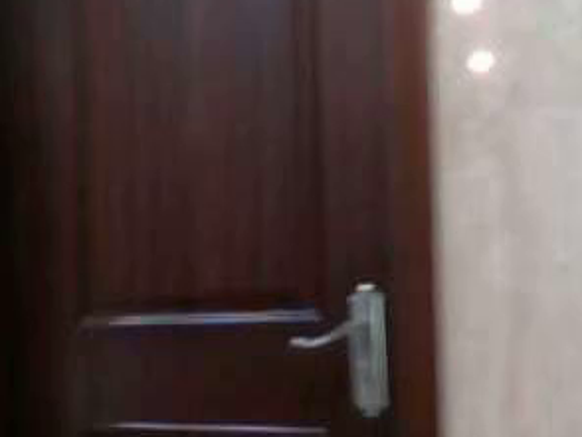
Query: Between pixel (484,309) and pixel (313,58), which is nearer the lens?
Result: pixel (484,309)
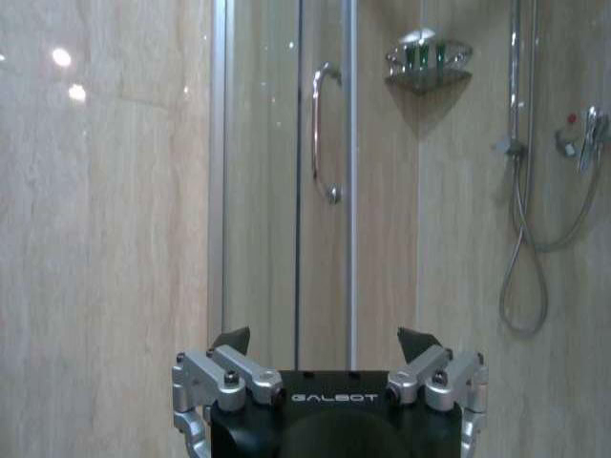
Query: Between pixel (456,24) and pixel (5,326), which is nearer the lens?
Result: pixel (5,326)
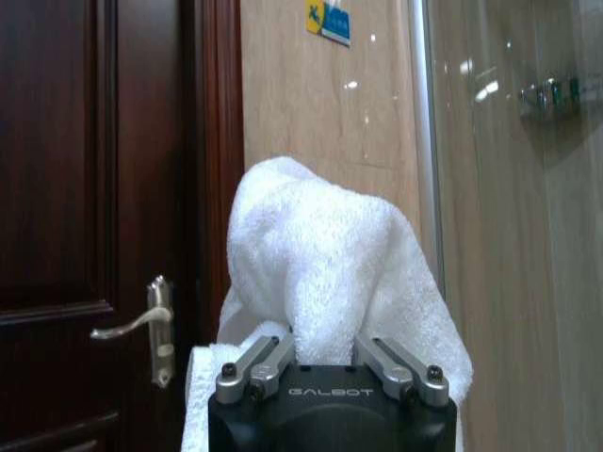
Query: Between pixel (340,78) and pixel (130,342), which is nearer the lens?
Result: pixel (130,342)
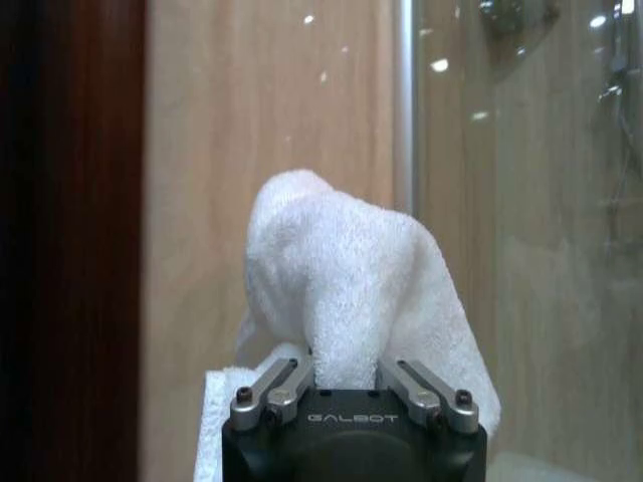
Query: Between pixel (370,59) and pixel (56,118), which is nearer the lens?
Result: pixel (56,118)
